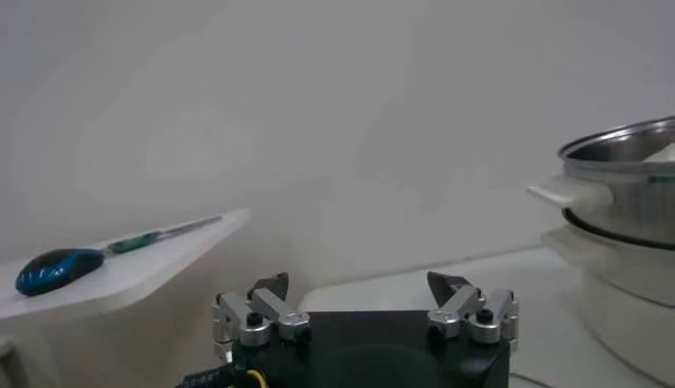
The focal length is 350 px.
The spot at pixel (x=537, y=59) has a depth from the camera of 599 mm.
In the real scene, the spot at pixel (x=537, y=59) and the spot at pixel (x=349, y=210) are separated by 426 mm, point to point.
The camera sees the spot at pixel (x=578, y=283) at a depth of 510 mm.
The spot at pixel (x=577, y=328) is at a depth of 415 mm.
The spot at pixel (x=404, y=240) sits 681 mm from the camera.
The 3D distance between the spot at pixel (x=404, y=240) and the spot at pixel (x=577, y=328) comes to 319 mm.
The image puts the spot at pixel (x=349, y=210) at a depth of 671 mm.
